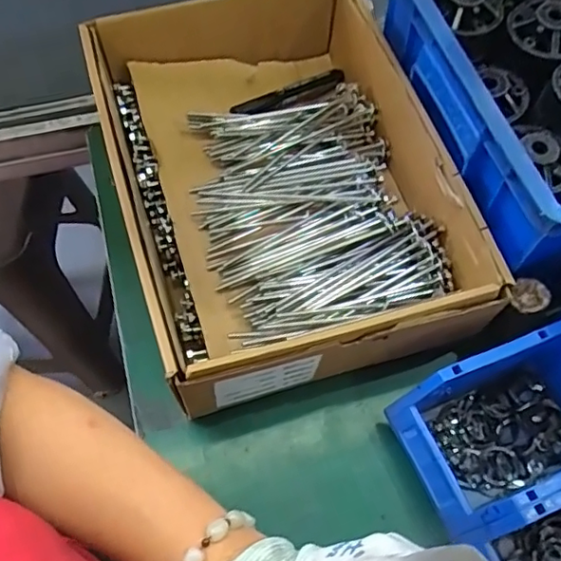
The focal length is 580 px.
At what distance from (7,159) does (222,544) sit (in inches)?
20.36

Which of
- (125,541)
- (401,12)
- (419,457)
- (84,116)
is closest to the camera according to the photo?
(125,541)

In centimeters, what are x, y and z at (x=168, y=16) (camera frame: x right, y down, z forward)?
(-10.5, -24.6, 56.3)

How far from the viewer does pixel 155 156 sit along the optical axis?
1.784 ft

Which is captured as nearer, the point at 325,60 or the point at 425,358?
the point at 425,358

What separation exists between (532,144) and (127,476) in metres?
0.411

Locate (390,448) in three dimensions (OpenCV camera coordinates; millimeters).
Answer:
(92, 140, 473)

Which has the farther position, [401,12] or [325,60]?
[325,60]

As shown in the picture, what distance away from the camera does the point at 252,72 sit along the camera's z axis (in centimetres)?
61.2

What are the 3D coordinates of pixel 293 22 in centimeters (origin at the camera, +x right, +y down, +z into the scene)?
(1.3, -26.1, 60.9)

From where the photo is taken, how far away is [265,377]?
0.423 meters

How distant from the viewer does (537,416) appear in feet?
1.561

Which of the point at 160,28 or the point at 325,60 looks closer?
the point at 160,28

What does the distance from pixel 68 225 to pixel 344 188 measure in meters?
0.890

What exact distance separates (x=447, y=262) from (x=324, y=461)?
19.8cm

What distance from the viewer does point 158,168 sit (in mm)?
535

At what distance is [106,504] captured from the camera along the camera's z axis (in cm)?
29.3

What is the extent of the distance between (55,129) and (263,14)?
24.5cm

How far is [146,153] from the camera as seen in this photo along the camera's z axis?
21.70 inches

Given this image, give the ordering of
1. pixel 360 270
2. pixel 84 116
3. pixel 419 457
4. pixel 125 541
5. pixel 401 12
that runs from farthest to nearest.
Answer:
pixel 84 116
pixel 401 12
pixel 360 270
pixel 419 457
pixel 125 541

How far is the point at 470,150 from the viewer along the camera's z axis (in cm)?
46.5

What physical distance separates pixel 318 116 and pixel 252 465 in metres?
0.332

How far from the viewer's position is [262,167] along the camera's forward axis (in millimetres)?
534
